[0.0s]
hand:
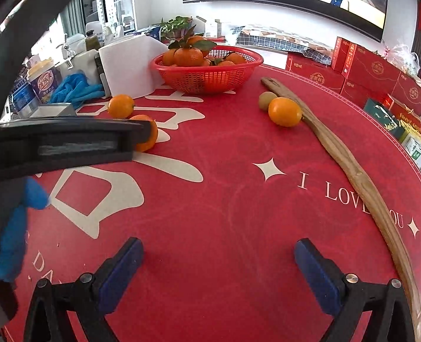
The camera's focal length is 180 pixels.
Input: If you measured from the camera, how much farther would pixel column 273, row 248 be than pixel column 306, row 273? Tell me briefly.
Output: Just about 0.027 meters.
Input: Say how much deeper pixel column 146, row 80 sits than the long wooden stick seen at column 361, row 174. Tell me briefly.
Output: 0.109 meters farther.
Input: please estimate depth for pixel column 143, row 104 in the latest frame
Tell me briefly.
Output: The depth is 0.239 meters.
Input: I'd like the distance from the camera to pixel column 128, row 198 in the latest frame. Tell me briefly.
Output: 0.137 meters, roughly.
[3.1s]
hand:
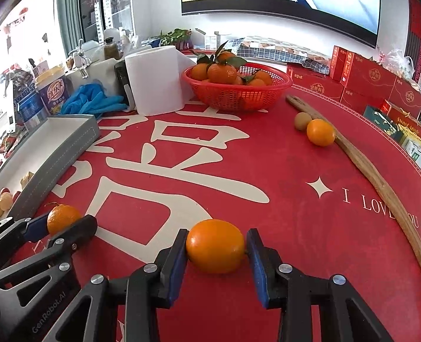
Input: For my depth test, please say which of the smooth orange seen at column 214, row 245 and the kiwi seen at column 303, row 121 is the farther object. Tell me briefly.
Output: The kiwi, I'd say.
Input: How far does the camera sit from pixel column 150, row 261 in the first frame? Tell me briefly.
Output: Looks like 0.104 meters.
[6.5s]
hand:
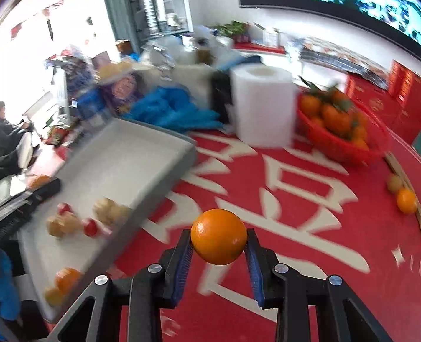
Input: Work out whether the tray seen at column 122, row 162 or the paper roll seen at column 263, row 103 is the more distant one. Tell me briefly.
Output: The tray, I'd say.
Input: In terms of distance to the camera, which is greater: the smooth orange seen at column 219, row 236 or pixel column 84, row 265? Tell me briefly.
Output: That's pixel column 84, row 265.
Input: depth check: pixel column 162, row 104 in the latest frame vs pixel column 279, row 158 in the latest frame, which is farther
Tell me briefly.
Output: It's pixel column 162, row 104 in the latest frame.
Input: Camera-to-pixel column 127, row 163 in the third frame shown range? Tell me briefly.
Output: Roughly 0.258 meters.
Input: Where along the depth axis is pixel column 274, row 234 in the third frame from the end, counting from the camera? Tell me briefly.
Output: Estimated at 0.113 meters.
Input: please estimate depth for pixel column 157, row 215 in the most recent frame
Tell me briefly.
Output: Pixel column 157, row 215 in the most recent frame sits about 0.195 meters away.
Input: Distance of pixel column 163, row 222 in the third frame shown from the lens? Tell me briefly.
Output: Approximately 0.189 meters.
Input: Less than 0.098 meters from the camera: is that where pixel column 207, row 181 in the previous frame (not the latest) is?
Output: nope
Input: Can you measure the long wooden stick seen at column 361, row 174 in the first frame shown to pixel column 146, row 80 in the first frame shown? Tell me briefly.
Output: 0.304 meters or so.
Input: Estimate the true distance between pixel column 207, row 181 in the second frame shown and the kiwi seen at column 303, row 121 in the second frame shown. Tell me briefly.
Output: 0.148 meters or so.
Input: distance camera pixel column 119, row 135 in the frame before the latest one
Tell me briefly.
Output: Maybe 0.231 meters.
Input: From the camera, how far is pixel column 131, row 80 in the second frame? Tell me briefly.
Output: Estimated at 0.226 meters.
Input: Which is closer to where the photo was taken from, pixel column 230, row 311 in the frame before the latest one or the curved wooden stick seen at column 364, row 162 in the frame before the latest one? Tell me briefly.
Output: Closer: pixel column 230, row 311 in the frame before the latest one
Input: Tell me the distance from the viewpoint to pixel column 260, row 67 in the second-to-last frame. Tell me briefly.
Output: Somewhere near 0.294 meters.
